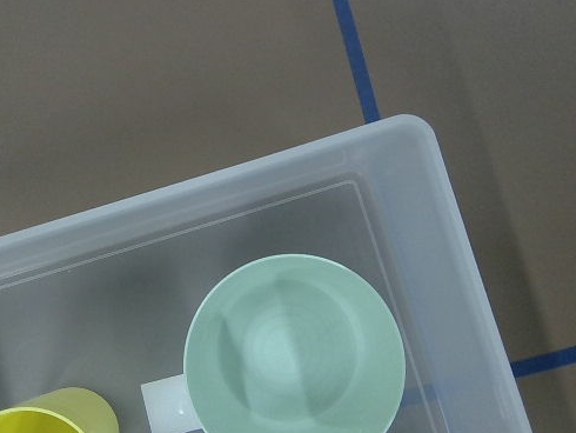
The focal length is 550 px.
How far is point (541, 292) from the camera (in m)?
0.343
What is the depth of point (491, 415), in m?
0.267
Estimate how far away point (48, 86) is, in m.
0.358
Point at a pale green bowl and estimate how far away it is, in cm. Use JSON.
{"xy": [294, 362], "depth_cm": 34.0}
